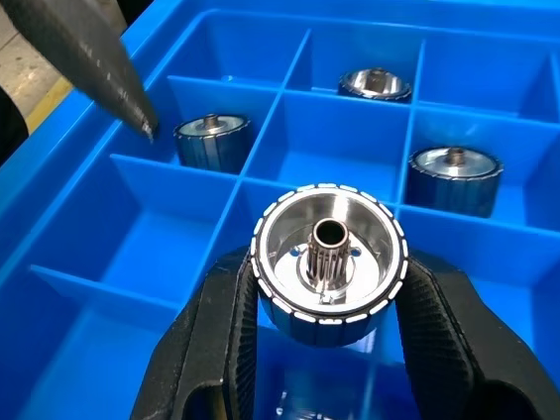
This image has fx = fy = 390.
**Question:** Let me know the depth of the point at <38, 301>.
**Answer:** About 12.0 cm.

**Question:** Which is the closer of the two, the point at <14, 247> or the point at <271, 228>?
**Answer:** The point at <271, 228>.

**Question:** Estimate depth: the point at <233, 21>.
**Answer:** About 19.2 cm.

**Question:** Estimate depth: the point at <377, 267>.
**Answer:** About 8.7 cm.

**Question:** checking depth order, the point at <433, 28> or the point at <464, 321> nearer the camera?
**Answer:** The point at <464, 321>.

